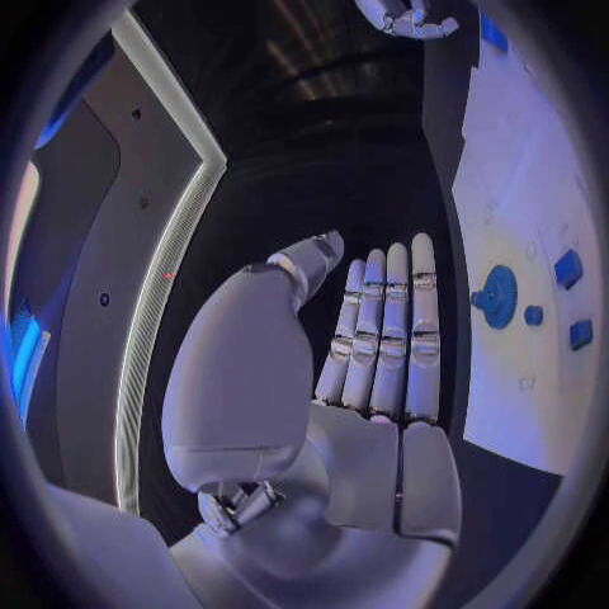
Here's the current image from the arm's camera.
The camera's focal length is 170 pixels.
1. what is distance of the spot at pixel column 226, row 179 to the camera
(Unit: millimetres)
Estimated at 1217 millimetres.
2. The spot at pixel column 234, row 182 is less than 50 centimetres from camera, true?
no
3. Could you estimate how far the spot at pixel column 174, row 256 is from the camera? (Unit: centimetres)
The spot at pixel column 174, row 256 sits about 114.3 centimetres away.
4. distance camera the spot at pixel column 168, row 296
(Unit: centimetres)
Approximately 113.8 centimetres.
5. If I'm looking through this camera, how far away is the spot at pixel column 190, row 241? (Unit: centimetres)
118.9 centimetres from the camera.
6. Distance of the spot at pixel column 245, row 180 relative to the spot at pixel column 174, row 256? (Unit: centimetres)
76.5 centimetres or so.
